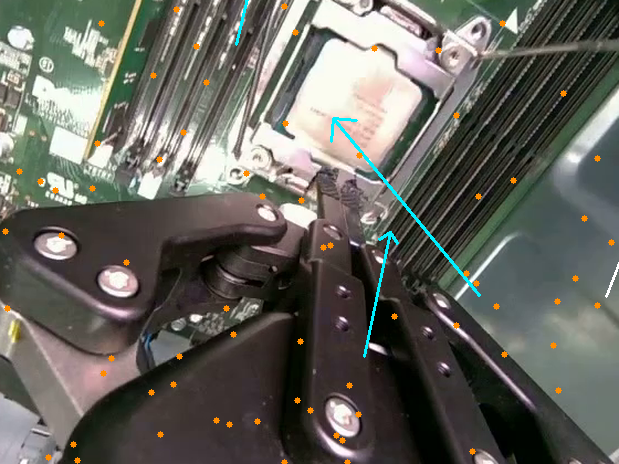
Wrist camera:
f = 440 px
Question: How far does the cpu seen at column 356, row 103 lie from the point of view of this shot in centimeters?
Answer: ~16.8cm.

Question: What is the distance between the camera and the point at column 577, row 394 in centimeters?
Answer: ~14.3cm.

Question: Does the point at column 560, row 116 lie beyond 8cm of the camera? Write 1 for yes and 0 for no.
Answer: 1

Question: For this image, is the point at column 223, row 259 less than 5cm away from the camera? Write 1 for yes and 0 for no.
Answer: 0

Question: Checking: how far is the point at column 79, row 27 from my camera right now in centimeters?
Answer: ~15.6cm.

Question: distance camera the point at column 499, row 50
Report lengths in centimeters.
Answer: ~17.0cm.

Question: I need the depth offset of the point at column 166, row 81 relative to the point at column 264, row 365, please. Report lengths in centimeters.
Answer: ~9.0cm.

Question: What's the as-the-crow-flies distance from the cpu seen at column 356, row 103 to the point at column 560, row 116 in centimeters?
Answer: ~8.6cm.

